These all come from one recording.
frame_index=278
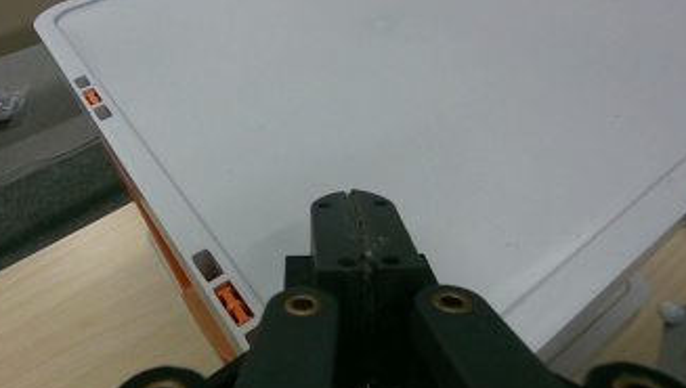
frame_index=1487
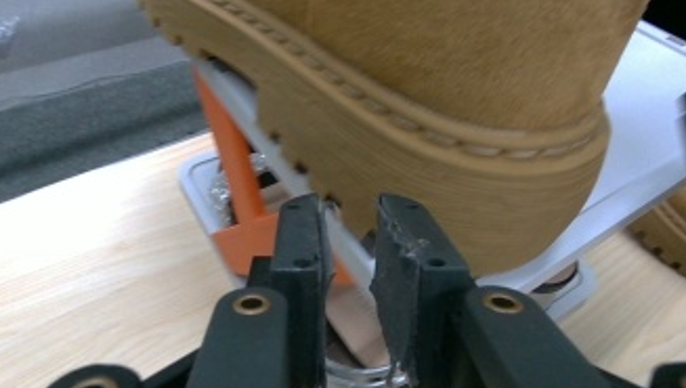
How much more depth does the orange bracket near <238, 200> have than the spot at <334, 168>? 0.084 metres
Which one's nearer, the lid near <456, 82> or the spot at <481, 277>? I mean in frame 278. the spot at <481, 277>
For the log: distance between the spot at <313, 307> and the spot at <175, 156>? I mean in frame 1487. 0.352 metres
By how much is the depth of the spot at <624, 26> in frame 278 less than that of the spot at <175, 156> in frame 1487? 0.210 metres
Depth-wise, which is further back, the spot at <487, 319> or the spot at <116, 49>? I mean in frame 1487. the spot at <116, 49>
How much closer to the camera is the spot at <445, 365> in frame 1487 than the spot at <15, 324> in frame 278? 0.208 metres
